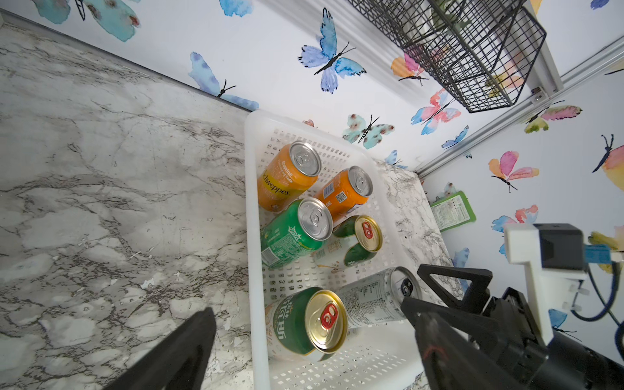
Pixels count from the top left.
[request] Along the approach direction, how far must the gripper still advance to reach the bright green can at column 295, row 233?
[A] 14.6 cm
[B] 111.6 cm
[C] 56.6 cm
[D] 28.7 cm
[reply] [A] 14.6 cm
[request] What is the distance that the fingertips are from the slim silver-white can at column 371, row 297?
[A] 30.9 cm
[B] 19.0 cm
[reply] [B] 19.0 cm
[request] Tell me the horizontal and vertical moves to align the end effector with the basket at column 378, row 359.
[A] right 8.6 cm; up 23.0 cm
[B] left 8.6 cm; up 23.0 cm
[C] left 8.6 cm; down 23.0 cm
[D] right 8.6 cm; down 23.0 cm
[reply] [D] right 8.6 cm; down 23.0 cm
[request] aim check on the bright green can at column 295, row 233, tolerance 4 cm
[A] Yes
[B] No
[reply] [B] No
